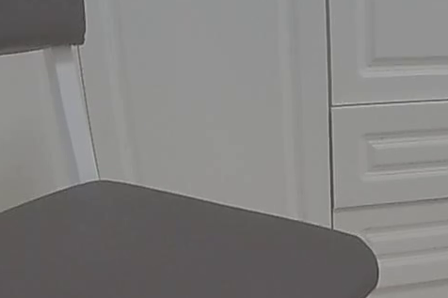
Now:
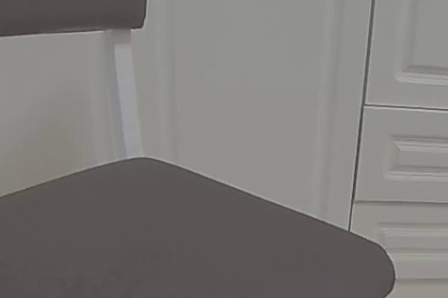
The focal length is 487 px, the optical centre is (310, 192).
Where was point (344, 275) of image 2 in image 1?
[323, 271]
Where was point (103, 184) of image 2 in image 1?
[52, 210]
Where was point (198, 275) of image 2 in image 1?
[151, 290]
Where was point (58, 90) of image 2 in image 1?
[13, 127]
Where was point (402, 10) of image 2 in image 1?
[358, 3]
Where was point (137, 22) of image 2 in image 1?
[78, 36]
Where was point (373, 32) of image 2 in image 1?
[331, 29]
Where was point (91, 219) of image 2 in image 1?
[38, 245]
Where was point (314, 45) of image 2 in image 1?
[272, 50]
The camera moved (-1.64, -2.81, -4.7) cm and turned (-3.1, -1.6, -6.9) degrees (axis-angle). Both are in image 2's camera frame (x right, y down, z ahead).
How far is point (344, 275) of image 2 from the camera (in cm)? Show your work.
Match in image 1: (323, 271)
Lens distortion: small
With the camera's turn undone = (323, 271) rotated by (3.1, 1.6, 6.9) degrees = (328, 246)
Shift in y = 246 - 275 = -29 px
Pixels from centre = 246 - 192 = 54 px
Depth = (focal length * move down - pixels from centre * move ahead) / shift = (487 * (-2.81) - 54 * (-4.7)) / (-29) = (-1368.47 - (-253.8)) / (-29) = -1114.67 / (-29) = 38.4 cm
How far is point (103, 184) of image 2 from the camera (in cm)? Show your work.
Match in image 1: (52, 210)
Lens distortion: too large to triangulate
Depth by eye: about 49.4 cm
